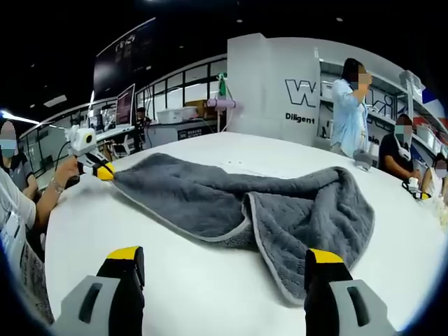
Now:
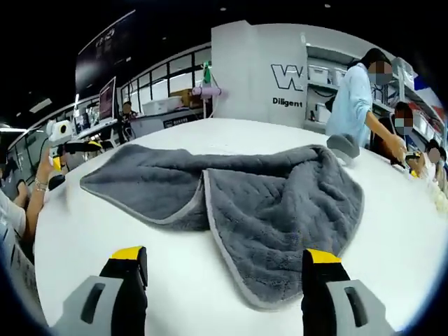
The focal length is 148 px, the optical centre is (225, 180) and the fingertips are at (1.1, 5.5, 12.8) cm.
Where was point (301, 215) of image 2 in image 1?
[324, 232]
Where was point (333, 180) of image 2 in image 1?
[350, 202]
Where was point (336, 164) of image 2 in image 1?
[354, 186]
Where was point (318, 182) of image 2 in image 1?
[337, 203]
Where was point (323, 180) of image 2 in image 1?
[342, 202]
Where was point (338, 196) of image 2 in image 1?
[352, 216]
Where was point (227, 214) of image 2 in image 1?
[270, 228]
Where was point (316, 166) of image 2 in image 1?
[337, 188]
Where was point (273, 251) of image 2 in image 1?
[302, 261]
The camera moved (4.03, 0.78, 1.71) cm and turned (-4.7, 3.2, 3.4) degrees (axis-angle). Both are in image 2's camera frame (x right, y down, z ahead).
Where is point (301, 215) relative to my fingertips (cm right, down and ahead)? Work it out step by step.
Match in image 1: (324, 232)
Lens distortion: too large to triangulate
Estimated depth ~ 16.9 cm
Right of the camera ~ 9.9 cm
Down from the camera ~ 4.6 cm
From the fingertips = (right, down, depth) - fingertips = (9.9, 4.6, 16.9) - (1.1, 5.5, 12.8) = (8.8, -0.9, 4.1) cm
Would closing now pinch that exact spot? no
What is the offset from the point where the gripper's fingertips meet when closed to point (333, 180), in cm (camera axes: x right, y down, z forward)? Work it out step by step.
Match in image 1: (350, 202)
Lens distortion: too large to triangulate
Estimated depth ~ 22.2 cm
Right of the camera ~ 20.3 cm
Down from the camera ~ 0.1 cm
From the fingertips = (right, down, depth) - fingertips = (20.3, 0.1, 22.2) - (1.1, 5.5, 12.8) = (19.2, -5.4, 9.4) cm
Would closing now pinch that exact spot? no
